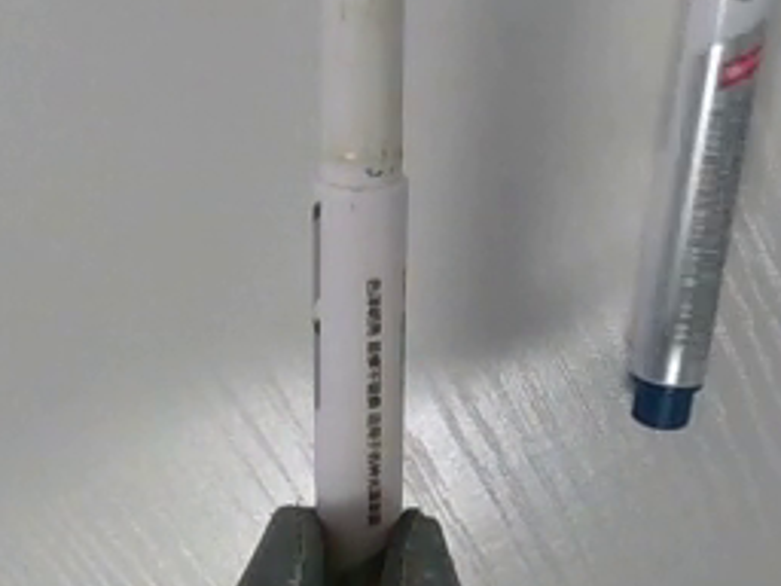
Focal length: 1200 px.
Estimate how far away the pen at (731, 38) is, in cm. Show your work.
Real size: about 1.2 cm
Edge pixels: (681, 30), (765, 44)
Apparent size = sqrt((765 - 681)^2 + (44 - 30)^2) = 85 px
Distance = focal length * real size / apparent size = 1200 * 1.2 / 85 = 16.9 cm
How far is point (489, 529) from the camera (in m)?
0.187
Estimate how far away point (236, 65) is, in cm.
15.7
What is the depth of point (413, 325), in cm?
17.3
